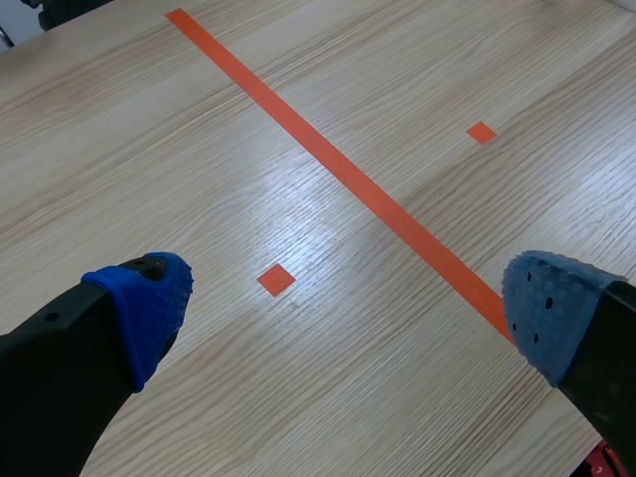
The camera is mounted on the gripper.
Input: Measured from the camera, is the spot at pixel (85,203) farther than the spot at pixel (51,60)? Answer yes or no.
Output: No.
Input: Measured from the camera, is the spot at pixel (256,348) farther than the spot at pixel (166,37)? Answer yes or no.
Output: No.
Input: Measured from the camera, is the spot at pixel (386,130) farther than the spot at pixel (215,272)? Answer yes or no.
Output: Yes.
